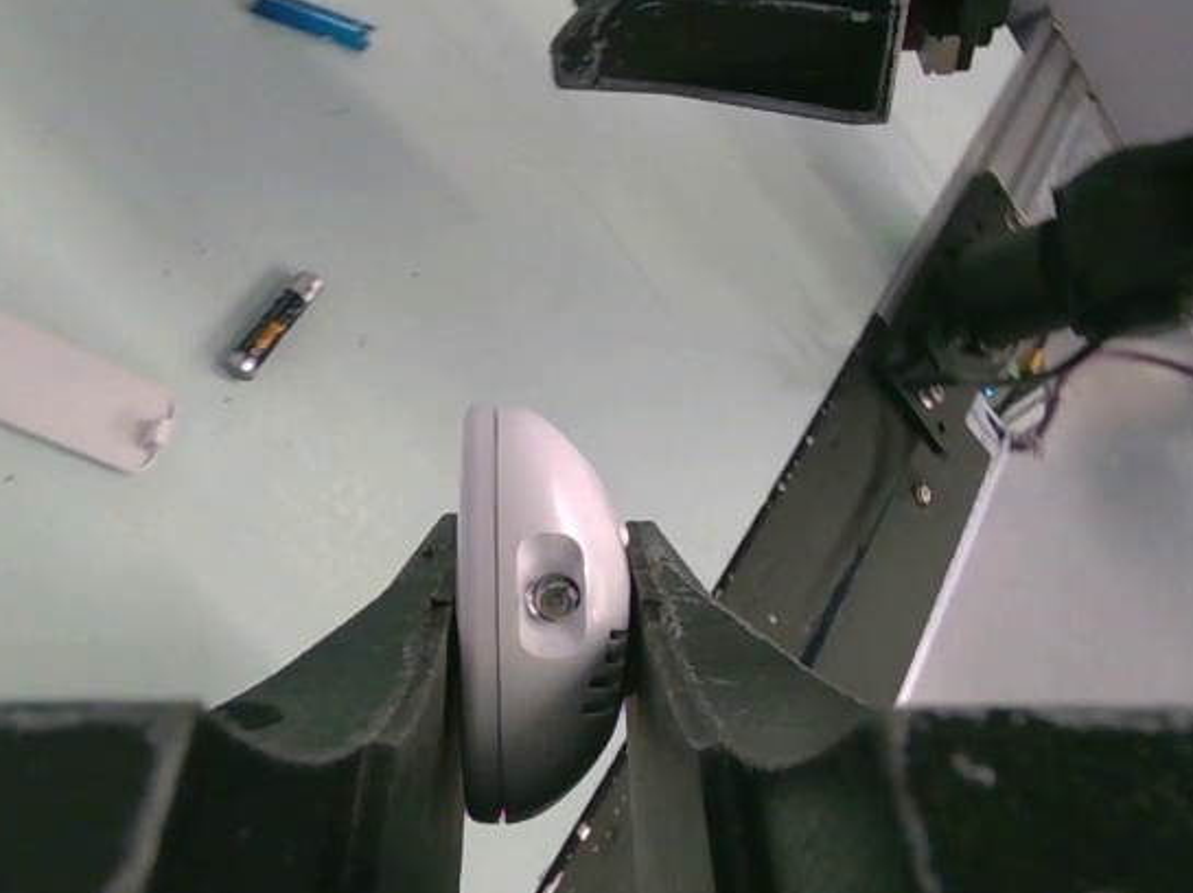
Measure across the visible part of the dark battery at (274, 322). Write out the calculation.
Real size ≈ 4.3 cm
Opposite edges: (233, 374), (312, 275)
Size in the image = √((312 - 233)² + (374 - 275)²) = 127 px
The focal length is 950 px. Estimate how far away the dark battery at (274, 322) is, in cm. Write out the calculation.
Depth = focal length · real size / size in the image = 950 · 4.3 / 127 = 32.2 cm
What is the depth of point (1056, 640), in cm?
55.4
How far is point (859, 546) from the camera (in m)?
0.46
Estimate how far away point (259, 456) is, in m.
0.30
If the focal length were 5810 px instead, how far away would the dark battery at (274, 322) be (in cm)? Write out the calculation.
Depth = focal length · real size / size in the image = 5810 · 4.3 / 127 = 196.7 cm
